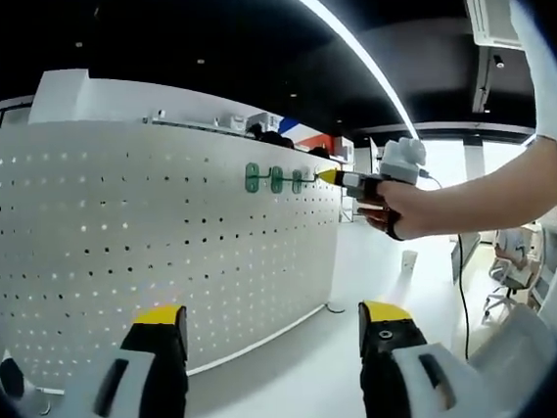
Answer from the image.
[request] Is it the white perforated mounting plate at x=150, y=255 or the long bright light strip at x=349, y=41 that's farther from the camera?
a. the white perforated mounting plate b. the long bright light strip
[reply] b
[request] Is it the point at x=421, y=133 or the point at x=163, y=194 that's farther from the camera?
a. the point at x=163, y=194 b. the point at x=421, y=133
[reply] b
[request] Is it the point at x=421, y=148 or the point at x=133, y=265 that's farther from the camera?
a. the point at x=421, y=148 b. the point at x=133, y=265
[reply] a
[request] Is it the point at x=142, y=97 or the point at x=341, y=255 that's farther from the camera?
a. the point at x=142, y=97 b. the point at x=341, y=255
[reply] a
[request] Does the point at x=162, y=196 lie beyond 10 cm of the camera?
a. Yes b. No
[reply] a
